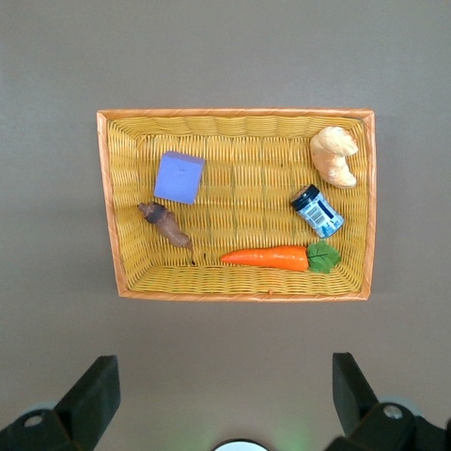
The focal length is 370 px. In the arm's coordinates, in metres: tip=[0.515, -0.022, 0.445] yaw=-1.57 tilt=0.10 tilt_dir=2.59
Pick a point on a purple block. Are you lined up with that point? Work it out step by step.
Purple block: at (178, 176)
Spot straight below the gripper: (255, 210)
Gap right in the picture ≈ -0.108 m
Gap up in the picture ≈ 0.061 m
Picture right, in the arm's axes = (cos(yaw), sin(yaw)) = (cos(-1.57), sin(-1.57)) = (0.001, -1.000)
Picture up, in the arm's axes = (-sin(yaw), cos(yaw)) = (1.000, 0.001)
Move = gap right · picture right + gap up · picture up = -0.108 · (0.001, -1.000) + 0.061 · (1.000, 0.001) = (0.061, 0.108) m
Goal = tip + move = (0.515, -0.022) + (0.061, 0.108) = (0.576, 0.086) m
Length of the move = √(0.061² + 0.108²) = 0.124 m
Lined up (within 0.02 m)? 0.124 ≥ 0.02, so no
